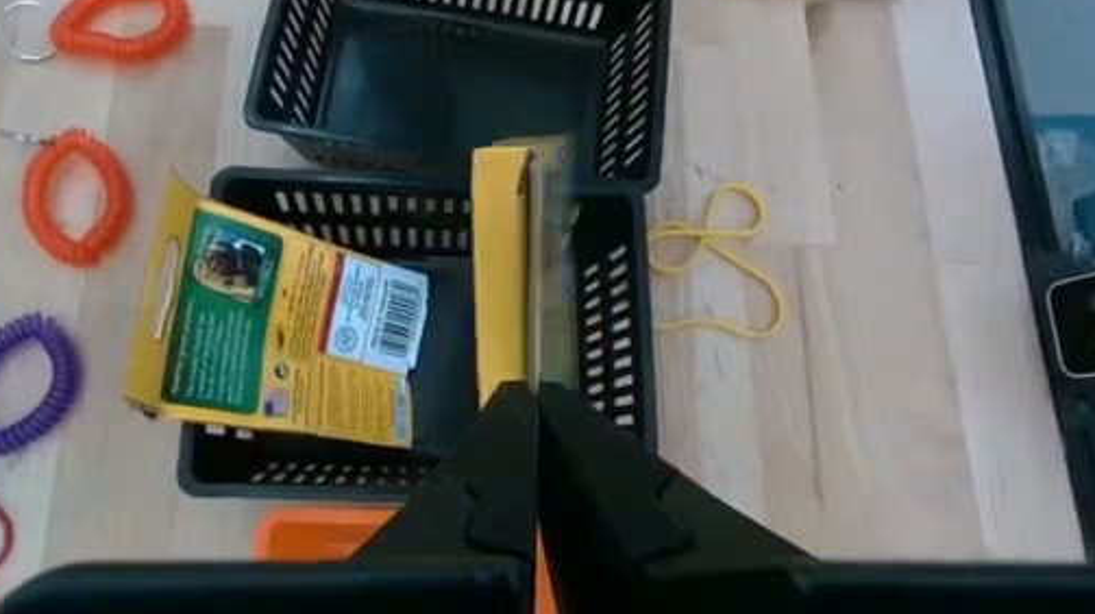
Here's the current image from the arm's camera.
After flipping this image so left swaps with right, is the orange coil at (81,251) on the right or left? right
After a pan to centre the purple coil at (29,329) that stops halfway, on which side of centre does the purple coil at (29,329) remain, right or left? left
